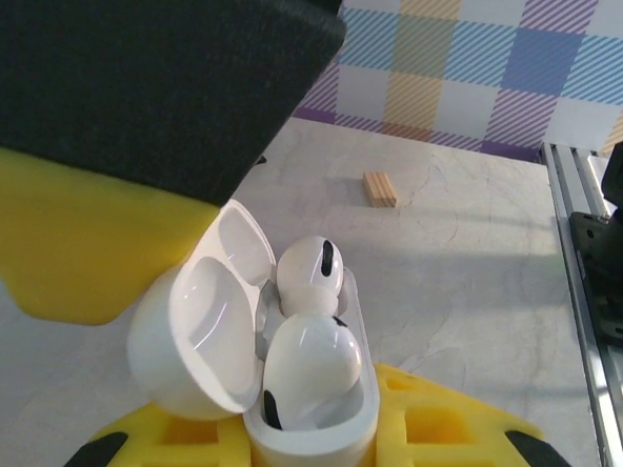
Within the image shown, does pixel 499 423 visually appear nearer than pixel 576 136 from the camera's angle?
Yes

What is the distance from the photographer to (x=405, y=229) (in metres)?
0.466

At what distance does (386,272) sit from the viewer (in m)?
0.409

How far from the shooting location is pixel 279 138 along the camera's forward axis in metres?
0.638

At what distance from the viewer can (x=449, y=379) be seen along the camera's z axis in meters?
0.317

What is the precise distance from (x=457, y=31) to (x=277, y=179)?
14.31 inches

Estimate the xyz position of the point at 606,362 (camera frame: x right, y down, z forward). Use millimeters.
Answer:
(242, 106, 335)

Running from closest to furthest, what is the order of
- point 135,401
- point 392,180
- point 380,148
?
point 135,401 < point 392,180 < point 380,148

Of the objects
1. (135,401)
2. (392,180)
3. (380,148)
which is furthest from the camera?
(380,148)

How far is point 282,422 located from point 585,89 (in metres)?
0.725

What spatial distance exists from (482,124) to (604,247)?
13.68 inches

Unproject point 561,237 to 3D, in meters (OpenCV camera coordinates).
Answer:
(0.286, 0.004, 0.469)

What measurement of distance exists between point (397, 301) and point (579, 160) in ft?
1.459

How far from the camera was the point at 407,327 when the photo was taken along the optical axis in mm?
357

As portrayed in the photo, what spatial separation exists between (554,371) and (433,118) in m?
0.489

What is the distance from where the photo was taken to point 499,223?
0.483m

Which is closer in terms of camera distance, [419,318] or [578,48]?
[419,318]

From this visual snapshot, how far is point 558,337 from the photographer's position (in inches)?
13.91

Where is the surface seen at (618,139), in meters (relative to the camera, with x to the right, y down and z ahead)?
(0.471, -0.145, 0.627)

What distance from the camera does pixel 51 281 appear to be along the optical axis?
0.063m

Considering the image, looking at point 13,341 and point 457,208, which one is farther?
point 457,208

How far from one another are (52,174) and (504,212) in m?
0.525

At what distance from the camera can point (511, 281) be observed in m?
0.406
